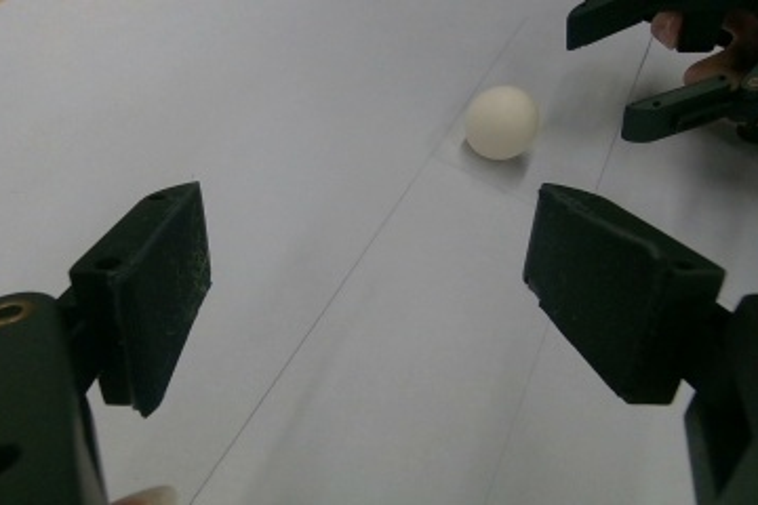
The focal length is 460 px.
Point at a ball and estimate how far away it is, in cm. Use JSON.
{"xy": [502, 123], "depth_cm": 24.1}
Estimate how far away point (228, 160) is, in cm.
24.7
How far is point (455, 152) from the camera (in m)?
0.270
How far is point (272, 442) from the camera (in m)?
0.171
